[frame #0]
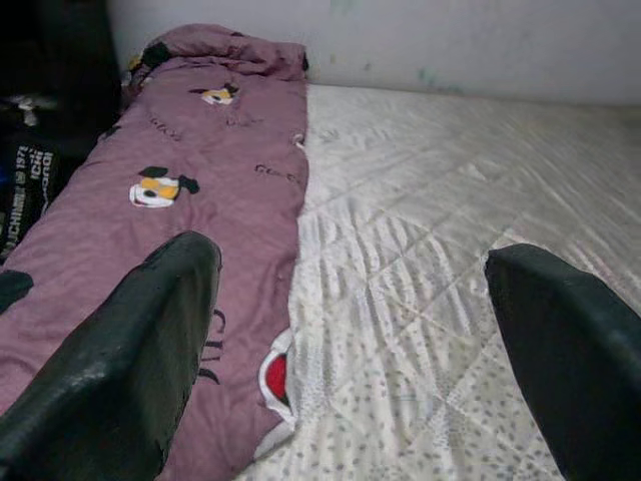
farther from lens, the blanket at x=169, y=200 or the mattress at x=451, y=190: the mattress
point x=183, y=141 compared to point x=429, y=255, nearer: point x=429, y=255
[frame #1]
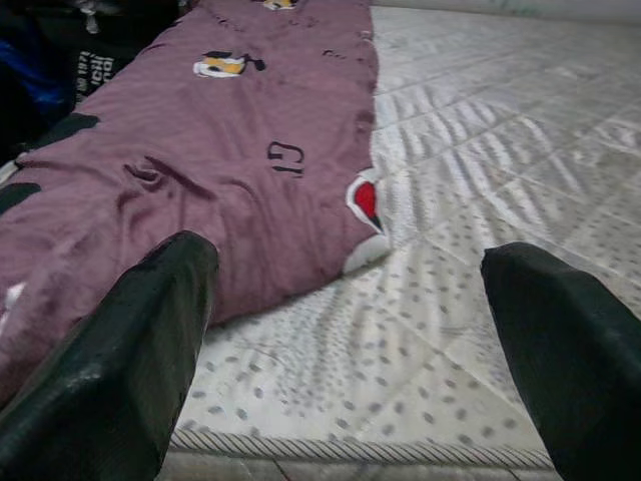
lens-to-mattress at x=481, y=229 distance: 17.0 inches
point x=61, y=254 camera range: 9.8 inches
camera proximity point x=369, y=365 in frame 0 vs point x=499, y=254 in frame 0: point x=499, y=254 in frame 0
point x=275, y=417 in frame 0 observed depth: 16.8 inches
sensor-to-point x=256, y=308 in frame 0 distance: 21.2 inches
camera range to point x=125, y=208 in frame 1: 11.7 inches
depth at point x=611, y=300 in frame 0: 2.7 inches
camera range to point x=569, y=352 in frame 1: 2.7 inches
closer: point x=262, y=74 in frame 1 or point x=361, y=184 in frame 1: point x=361, y=184 in frame 1
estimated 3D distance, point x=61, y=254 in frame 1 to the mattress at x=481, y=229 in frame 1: 14.8 inches
